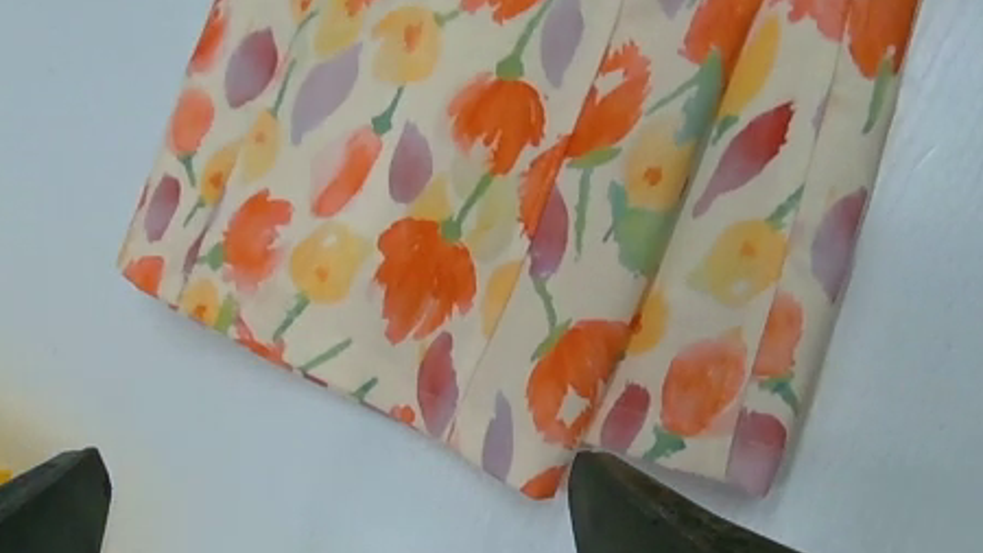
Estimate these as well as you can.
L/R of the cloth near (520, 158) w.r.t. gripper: right
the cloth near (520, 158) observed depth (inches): 11.5
